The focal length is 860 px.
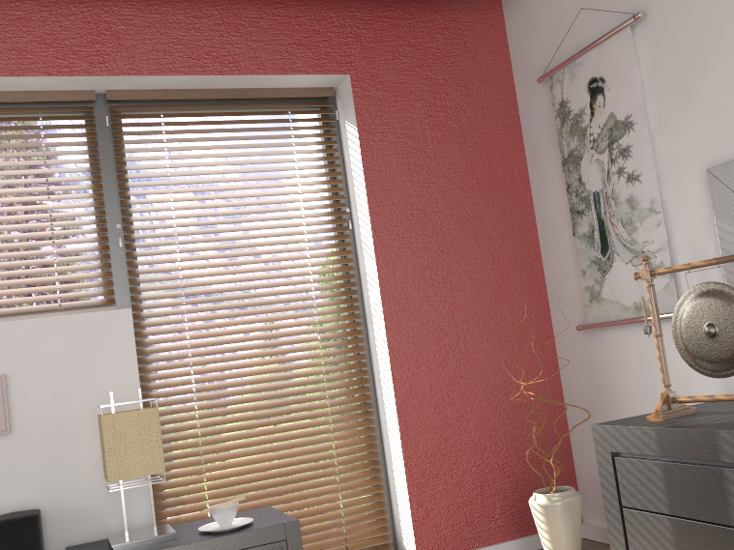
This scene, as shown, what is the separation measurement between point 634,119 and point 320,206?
135cm

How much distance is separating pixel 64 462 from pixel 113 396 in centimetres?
27

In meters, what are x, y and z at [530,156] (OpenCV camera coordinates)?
(0.74, -0.54, 3.85)

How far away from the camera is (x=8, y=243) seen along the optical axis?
10.9 feet

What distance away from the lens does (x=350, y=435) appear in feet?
11.8

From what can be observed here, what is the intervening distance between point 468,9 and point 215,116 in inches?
49.6

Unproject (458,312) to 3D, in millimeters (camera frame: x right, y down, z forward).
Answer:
(394, 162, 3663)

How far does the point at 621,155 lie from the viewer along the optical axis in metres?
3.23

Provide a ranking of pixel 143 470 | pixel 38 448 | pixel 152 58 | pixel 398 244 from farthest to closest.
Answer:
pixel 398 244
pixel 152 58
pixel 38 448
pixel 143 470

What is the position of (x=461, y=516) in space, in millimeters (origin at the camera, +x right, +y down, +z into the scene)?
(393, 1001, 3541)

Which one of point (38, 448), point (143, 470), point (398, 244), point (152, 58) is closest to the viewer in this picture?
point (143, 470)

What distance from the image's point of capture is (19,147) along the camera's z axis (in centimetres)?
331

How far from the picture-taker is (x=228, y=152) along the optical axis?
366 centimetres

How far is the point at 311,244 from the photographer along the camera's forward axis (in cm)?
373

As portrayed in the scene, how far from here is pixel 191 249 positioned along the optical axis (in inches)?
137

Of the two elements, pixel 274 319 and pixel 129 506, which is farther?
pixel 274 319

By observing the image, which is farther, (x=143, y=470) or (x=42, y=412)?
(x=42, y=412)

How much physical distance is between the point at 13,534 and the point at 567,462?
224 centimetres

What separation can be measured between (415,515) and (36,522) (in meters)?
1.45

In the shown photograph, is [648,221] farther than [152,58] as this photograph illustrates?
No

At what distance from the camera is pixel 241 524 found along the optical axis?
2809mm

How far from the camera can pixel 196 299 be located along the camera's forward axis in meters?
3.48

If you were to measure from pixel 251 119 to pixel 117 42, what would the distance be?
0.65 meters
